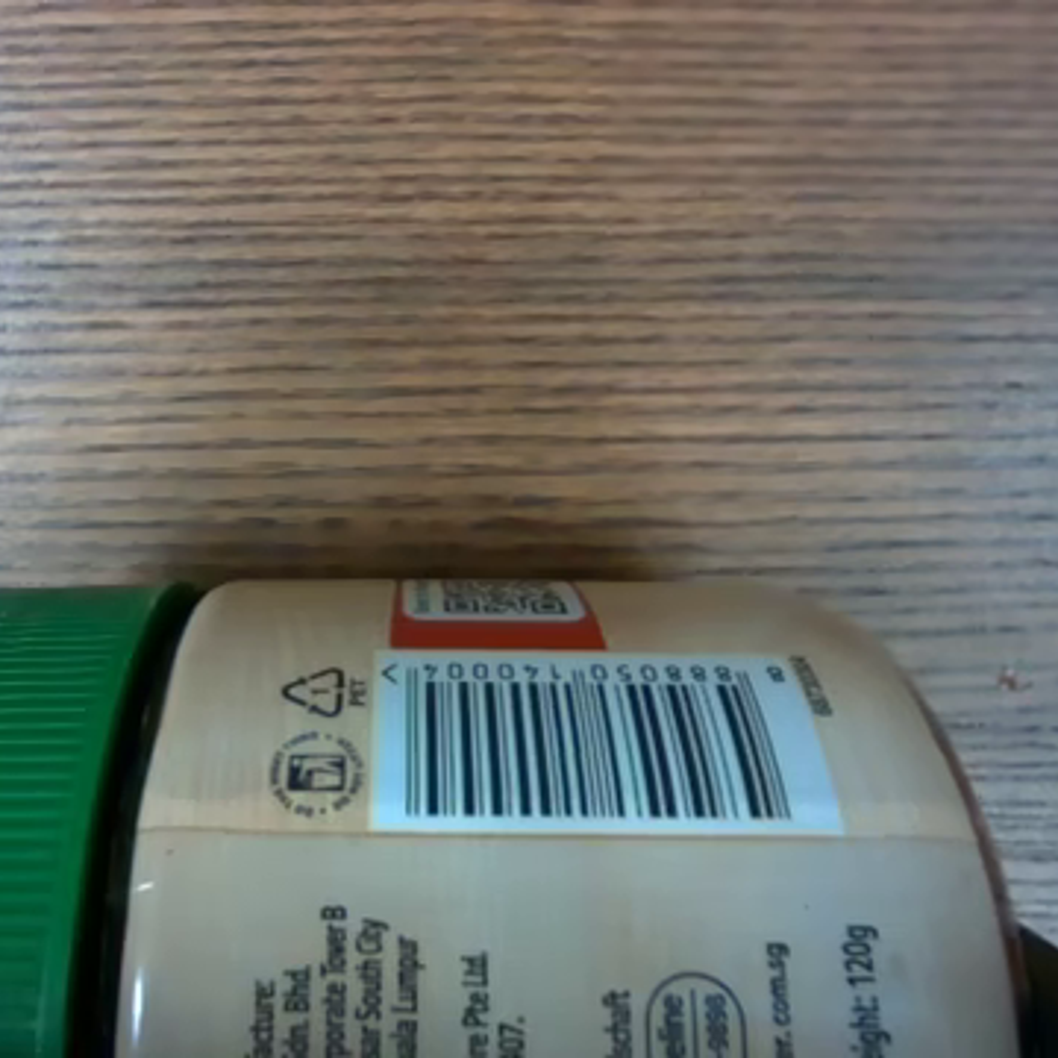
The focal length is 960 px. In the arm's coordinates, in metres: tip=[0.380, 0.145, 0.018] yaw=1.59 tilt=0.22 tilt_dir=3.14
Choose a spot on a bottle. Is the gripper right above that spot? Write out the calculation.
Bottle: pixel (445, 839)
Going straight down, the gripper lands at: (404, 755)
Offset right in the image ≈ 0.002 m
Offset up in the image ≈ 0.023 m (measured parallel to the ground, though from here the point appears below the landing spot)
Image right, in the arm's axes = (cos(yaw), sin(yaw)) = (cos(1.59), sin(1.59)) = (-0.019, 1.000)
Image up, in the arm's axes = (-sin(yaw), cos(yaw)) = (-1.000, -0.019)
Move = offset right × image right + offset up × image up = 0.002 × (-0.019, 1.000) + 0.023 × (-1.000, -0.019) = (-0.023, 0.002) m
Goal = tip + move = (0.380, 0.145) + (-0.023, 0.002) = (0.357, 0.147) m
Length of the move = √((-0.023)² + 0.002²) = 0.023 m
Lined up (within 0.02 m)? 0.023 ≥ 0.02, so no
